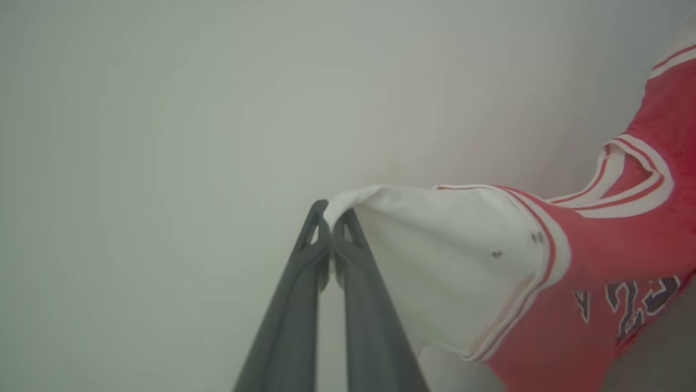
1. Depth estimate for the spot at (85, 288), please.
0.257 m
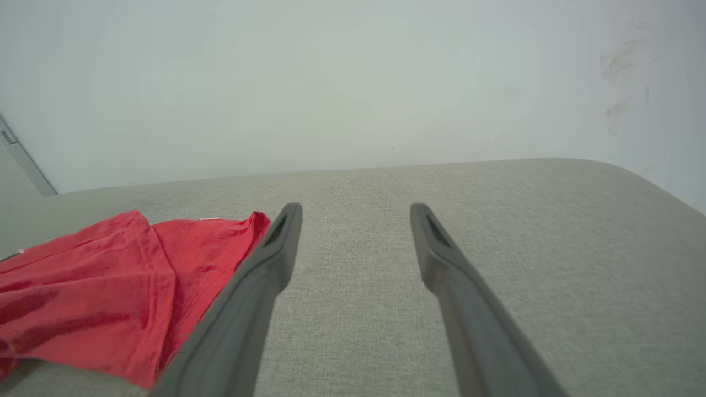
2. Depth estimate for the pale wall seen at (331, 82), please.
0.524 m
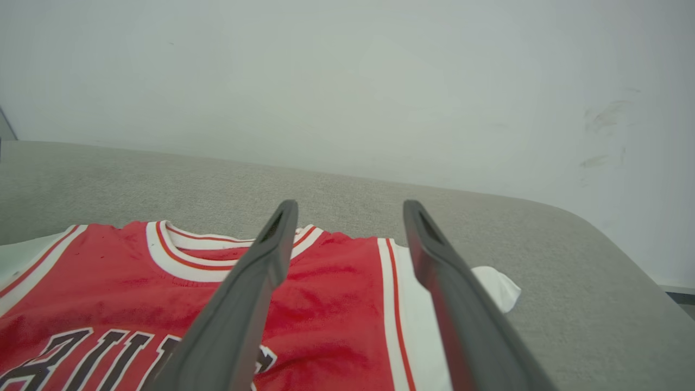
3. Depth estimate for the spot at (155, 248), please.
0.225 m
